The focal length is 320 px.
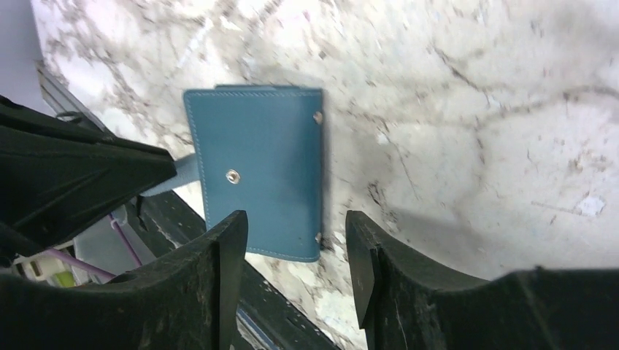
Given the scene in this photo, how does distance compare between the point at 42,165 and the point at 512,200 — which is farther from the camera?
the point at 42,165

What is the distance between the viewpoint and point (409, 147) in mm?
146

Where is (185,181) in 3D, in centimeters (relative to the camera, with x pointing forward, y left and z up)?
(22.6, 9.0, -0.3)

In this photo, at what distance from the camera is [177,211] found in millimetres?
335

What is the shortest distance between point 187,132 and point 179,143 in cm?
2.2

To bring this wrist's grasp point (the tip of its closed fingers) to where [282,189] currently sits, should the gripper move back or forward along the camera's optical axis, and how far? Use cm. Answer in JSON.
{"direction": "forward", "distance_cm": 3.1}

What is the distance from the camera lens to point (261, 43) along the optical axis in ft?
0.623

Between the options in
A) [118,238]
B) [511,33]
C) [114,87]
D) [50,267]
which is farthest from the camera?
[50,267]

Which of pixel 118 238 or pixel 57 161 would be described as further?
pixel 118 238

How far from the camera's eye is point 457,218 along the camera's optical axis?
0.462 feet

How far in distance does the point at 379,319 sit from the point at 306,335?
17.7cm

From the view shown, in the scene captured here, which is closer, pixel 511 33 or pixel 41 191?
pixel 511 33

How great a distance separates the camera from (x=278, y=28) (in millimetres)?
178

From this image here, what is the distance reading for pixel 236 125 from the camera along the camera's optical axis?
17.4 centimetres

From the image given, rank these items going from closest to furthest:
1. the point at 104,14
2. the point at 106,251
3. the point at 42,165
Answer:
1. the point at 42,165
2. the point at 104,14
3. the point at 106,251

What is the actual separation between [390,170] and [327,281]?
94mm

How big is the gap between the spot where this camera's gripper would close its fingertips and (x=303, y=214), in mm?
35

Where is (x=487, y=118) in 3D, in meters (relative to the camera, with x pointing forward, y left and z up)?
(0.123, -0.068, 0.023)

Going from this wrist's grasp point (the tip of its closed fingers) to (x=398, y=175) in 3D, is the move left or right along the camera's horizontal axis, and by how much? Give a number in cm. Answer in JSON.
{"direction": "right", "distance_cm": 4.9}

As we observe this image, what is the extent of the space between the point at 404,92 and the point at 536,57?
0.161ft

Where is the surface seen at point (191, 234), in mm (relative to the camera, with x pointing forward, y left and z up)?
(328, 125, -59)

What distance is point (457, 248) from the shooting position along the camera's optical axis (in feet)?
0.474

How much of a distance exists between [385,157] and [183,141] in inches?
7.88

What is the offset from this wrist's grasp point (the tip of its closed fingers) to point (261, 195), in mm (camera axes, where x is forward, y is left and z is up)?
(37, 23, 7)

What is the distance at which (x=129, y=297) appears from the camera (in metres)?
0.052

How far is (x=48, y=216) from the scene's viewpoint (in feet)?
0.550

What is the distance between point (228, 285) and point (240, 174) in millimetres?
85
